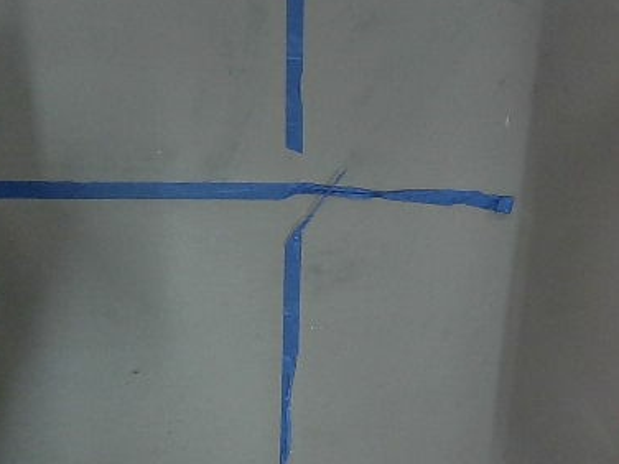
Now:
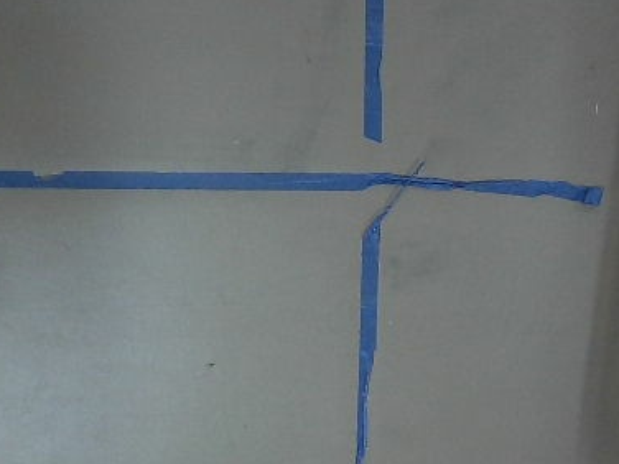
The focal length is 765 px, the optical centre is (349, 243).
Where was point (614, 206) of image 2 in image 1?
[524, 215]
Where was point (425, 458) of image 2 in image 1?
[347, 458]
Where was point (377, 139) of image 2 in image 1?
[298, 149]
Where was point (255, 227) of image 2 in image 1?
[178, 236]
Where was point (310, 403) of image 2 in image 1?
[234, 408]
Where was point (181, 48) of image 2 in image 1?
[103, 59]
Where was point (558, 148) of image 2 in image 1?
[472, 160]
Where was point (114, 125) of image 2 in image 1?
[34, 135]
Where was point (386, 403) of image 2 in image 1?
[308, 407]
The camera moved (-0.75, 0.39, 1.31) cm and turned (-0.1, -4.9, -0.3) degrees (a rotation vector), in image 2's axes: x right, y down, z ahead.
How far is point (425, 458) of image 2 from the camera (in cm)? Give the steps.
Same point in image 1: (347, 458)
Lens distortion: small
With the camera's turn undone = (347, 458) rotated by (0.1, 4.9, 0.3) degrees = (411, 457)
Disparity in x = 411 - 425 = -14 px
Pixels from centre = 411 - 349 = 62 px
Depth = (focal length * move right - pixels from centre * move ahead) / disparity = (765 * (-0.75) - 62 * 1.31) / (-14) = (-573.75 - 81.22) / (-14) = -654.97 / (-14) = 46.8 cm
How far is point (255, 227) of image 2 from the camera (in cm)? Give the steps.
Same point in image 1: (178, 236)
Lens distortion: small
With the camera's turn undone = (178, 236) rotated by (0.1, 4.9, 0.3) degrees = (246, 234)
Disparity in x = 246 - 255 = -9 px, too small to triangulate
Depth by eye ~ 43.5 cm
